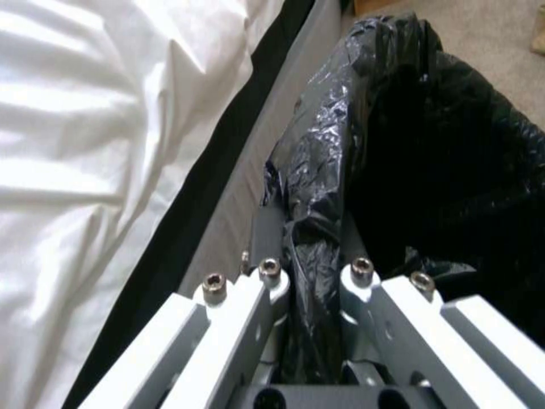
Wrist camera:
1. Is pixel x=224, y=357 nearer the camera than pixel x=227, y=116 is? Yes or no?
yes
2. In terms of distance from the camera, does pixel x=482, y=210 exceed pixel x=28, y=337? Yes or no?
no
3. Pixel x=224, y=357 to pixel x=380, y=81, how far?
11.9 centimeters
4. How far does pixel x=380, y=81 lie from the point of view of this shot?
13.6 centimeters
5. I'd like to know the distance between pixel x=28, y=337 and pixel x=114, y=138.
14.9 centimeters
6. i need the depth for pixel x=114, y=138
28.4 centimeters
7. Could you estimate how far pixel x=142, y=276 is from the camera?
32.9 centimeters
